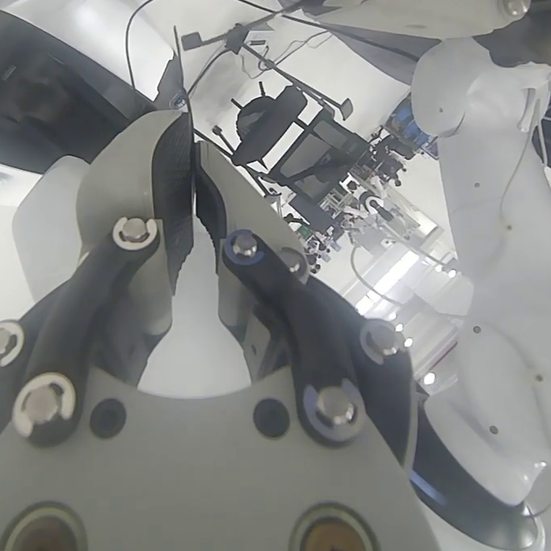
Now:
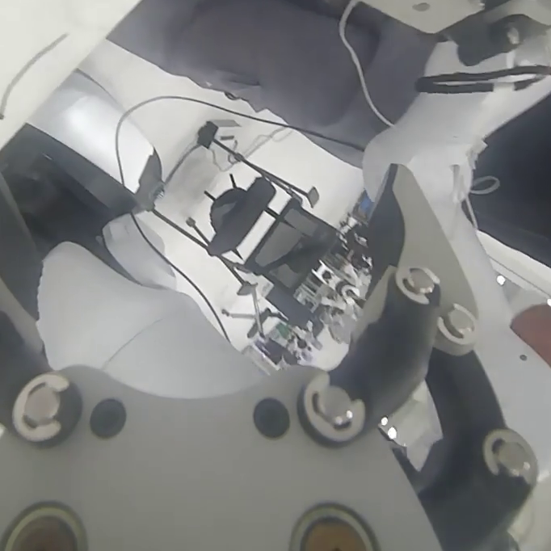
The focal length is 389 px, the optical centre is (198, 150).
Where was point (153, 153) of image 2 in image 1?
[174, 58]
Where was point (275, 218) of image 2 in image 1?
[303, 129]
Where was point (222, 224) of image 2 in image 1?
[248, 133]
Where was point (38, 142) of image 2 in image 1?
[41, 42]
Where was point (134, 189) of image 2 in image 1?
[152, 96]
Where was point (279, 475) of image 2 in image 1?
on the gripper
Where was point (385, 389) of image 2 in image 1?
on the gripper
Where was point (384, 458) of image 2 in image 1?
on the gripper
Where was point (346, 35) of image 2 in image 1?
out of view
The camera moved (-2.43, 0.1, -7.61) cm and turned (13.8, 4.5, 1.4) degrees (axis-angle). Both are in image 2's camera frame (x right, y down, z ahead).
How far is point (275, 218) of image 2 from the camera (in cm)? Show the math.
Match in image 1: (303, 129)
Lens distortion: small
With the camera's turn undone = (303, 129) rotated by (-13.8, -4.5, -1.4) degrees = (273, 221)
Parallax in y = 221 - 218 = 3 px, too small to triangulate
Estimated depth: about 236.6 cm
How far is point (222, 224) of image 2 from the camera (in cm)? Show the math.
Match in image 1: (248, 133)
Lens distortion: small
With the camera's turn undone = (248, 133) rotated by (-13.8, -4.5, -1.4) degrees = (218, 227)
Parallax in x = 218 - 222 = -4 px, too small to triangulate
Estimated depth: about 206.3 cm
